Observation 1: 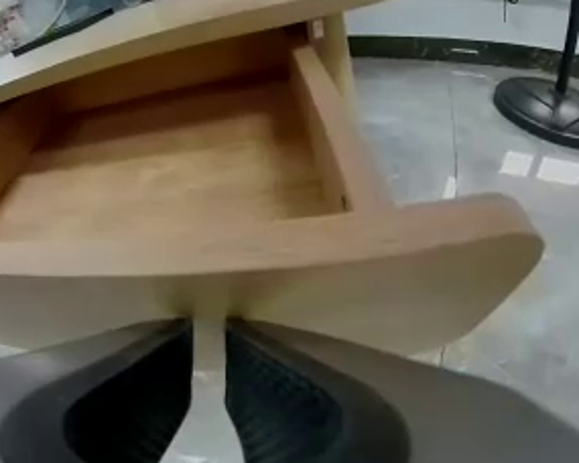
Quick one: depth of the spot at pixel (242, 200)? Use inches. About 7.4 inches.
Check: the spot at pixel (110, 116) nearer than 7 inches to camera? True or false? False.
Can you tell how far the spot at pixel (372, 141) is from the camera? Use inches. About 34.0 inches.
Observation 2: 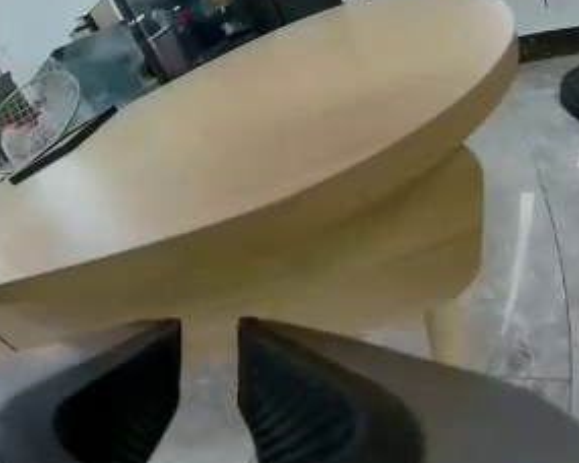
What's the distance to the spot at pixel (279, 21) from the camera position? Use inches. About 18.8 inches.
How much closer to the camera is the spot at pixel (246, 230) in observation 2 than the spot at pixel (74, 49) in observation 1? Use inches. 4.3 inches.
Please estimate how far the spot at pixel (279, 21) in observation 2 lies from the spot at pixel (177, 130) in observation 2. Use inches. About 16.5 inches.
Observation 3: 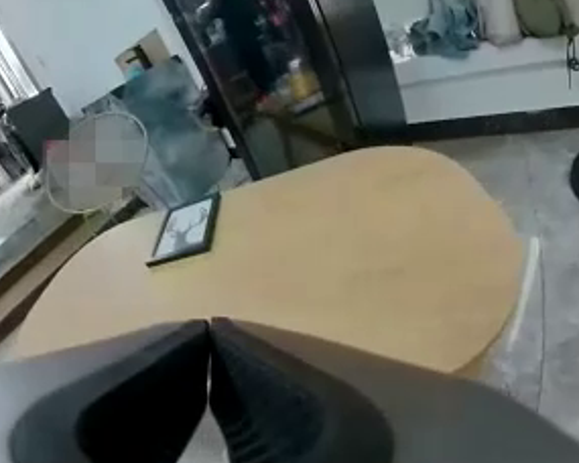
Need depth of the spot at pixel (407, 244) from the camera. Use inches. About 18.0 inches.
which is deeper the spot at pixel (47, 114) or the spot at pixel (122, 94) The spot at pixel (47, 114).
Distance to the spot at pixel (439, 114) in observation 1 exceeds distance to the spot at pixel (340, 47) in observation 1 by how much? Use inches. About 26.5 inches.
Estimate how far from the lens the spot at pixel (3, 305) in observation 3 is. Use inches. About 54.1 inches.
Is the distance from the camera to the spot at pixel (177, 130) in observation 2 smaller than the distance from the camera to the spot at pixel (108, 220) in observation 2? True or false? False.
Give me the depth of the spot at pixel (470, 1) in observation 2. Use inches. About 7.1 inches.
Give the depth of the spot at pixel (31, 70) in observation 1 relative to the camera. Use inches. About 7.0 inches.
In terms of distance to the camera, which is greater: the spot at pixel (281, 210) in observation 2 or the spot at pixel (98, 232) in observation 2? The spot at pixel (98, 232) in observation 2.
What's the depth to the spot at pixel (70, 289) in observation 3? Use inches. About 25.7 inches.
